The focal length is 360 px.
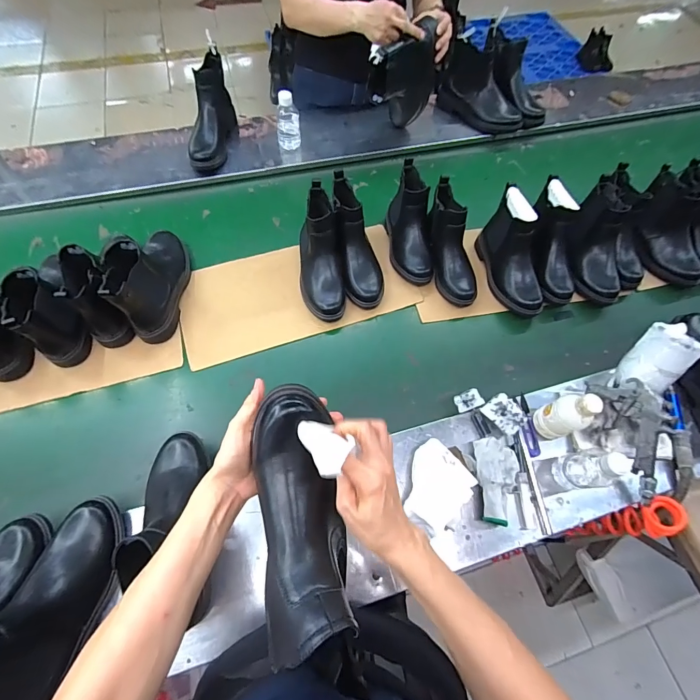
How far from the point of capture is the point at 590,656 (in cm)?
118.6

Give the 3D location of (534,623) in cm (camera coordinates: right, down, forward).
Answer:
(61.3, 91.0, 120.8)

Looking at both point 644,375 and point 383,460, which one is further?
point 644,375

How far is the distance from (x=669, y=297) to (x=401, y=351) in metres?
0.712

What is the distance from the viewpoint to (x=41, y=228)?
0.886 m

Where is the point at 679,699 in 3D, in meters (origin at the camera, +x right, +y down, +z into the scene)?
(1.039, 1.105, 1.145)

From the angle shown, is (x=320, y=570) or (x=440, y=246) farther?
(x=440, y=246)

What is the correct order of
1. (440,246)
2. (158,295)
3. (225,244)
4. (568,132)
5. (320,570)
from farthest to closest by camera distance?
(568,132), (225,244), (440,246), (158,295), (320,570)

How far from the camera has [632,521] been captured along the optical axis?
26.12 inches

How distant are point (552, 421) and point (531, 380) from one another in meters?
0.151

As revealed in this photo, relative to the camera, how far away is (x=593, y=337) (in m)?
0.818

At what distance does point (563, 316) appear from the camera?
2.743ft

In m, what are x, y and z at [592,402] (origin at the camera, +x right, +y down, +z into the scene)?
(0.371, 0.080, 0.554)

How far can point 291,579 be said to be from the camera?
31.6 cm

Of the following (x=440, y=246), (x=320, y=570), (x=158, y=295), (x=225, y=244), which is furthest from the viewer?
(x=225, y=244)

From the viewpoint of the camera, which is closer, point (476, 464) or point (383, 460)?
point (383, 460)

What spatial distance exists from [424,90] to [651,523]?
3.528 ft

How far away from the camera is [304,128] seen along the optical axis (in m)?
1.058

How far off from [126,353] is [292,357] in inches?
13.36

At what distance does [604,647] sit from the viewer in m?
1.191

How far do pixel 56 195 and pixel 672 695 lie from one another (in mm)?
2318

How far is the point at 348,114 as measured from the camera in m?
1.119

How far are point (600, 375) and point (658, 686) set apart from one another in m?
1.200
